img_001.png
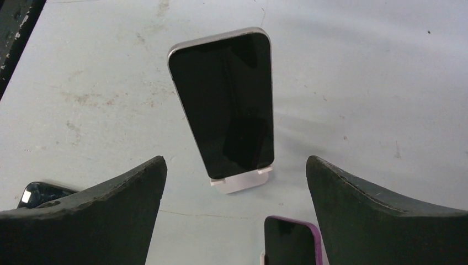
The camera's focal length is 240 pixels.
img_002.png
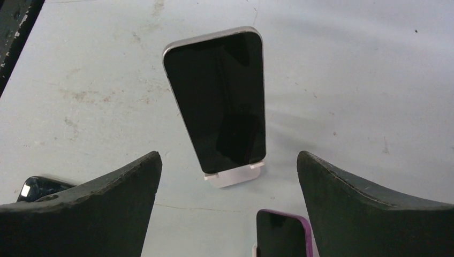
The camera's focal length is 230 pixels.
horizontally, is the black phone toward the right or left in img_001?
Left
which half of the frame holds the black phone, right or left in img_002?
Left
